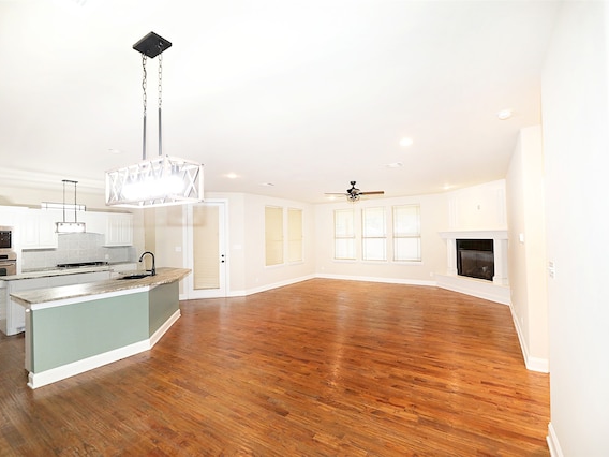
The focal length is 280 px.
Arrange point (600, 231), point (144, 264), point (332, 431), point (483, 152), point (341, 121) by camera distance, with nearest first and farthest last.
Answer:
1. point (600, 231)
2. point (332, 431)
3. point (341, 121)
4. point (483, 152)
5. point (144, 264)

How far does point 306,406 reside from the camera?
244 cm

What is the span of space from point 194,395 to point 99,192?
238 inches

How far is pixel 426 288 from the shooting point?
743 centimetres

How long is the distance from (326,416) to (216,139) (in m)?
3.13

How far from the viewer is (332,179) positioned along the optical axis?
18.6ft

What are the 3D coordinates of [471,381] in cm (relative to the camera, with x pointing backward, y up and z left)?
(-271, -155, -170)

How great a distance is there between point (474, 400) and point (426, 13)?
118 inches

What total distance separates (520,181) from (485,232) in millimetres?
3360

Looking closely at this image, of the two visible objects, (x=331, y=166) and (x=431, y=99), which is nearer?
(x=431, y=99)

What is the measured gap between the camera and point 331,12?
56.4 inches

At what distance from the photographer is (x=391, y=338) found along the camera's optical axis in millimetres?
3949

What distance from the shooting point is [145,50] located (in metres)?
1.75

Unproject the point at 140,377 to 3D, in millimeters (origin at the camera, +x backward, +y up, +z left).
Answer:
(-3101, -1619, 1772)

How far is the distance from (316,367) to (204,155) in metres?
3.17

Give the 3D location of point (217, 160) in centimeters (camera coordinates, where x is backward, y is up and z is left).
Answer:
(-425, 103, 131)

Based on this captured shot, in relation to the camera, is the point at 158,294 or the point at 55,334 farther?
the point at 158,294

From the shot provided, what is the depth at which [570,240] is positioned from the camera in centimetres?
136

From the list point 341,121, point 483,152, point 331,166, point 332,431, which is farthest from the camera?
point 331,166

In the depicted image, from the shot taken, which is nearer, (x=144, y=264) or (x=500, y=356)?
(x=500, y=356)

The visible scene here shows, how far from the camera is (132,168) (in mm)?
2560

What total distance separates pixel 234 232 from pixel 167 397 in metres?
4.73

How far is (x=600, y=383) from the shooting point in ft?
3.47
